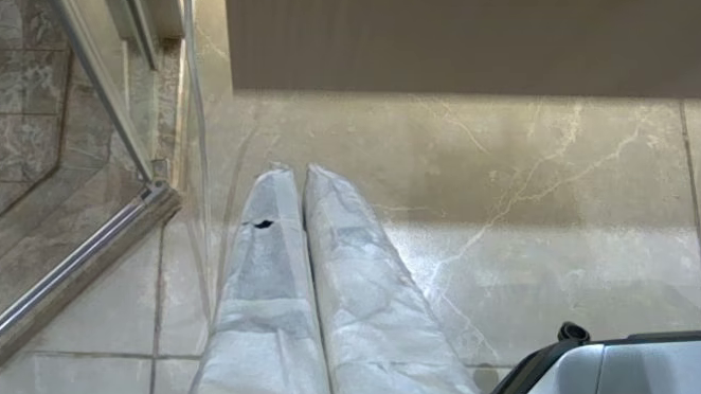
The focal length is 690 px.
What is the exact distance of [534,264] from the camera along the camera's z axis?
628 millimetres

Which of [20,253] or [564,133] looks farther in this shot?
[564,133]

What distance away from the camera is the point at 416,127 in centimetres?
65.1

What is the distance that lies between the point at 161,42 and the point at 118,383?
30.4 cm

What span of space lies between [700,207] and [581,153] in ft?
0.362

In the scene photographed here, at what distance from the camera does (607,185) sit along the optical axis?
25.83 inches

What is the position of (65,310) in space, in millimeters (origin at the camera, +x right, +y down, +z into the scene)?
(-248, 98, 562)

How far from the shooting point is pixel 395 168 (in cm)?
63.8

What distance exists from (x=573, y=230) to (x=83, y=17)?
455 mm

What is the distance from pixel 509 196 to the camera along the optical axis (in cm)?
64.2

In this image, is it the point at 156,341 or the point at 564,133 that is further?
the point at 564,133

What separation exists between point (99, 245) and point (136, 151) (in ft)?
0.323

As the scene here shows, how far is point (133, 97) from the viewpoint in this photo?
583 millimetres

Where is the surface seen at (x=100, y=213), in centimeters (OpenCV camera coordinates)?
(-21.8, 1.4, 56.9)

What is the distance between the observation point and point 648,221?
651 mm

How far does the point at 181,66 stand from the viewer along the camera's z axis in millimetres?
624
